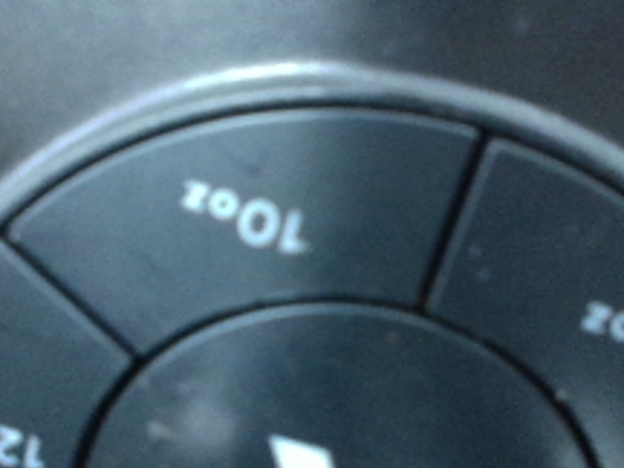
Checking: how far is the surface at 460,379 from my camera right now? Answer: 6.1 cm
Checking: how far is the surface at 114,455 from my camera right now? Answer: 6.5 cm
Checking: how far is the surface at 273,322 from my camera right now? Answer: 6.0 cm
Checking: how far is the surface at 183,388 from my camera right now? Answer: 6.3 cm
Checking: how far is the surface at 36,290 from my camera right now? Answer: 6.1 cm
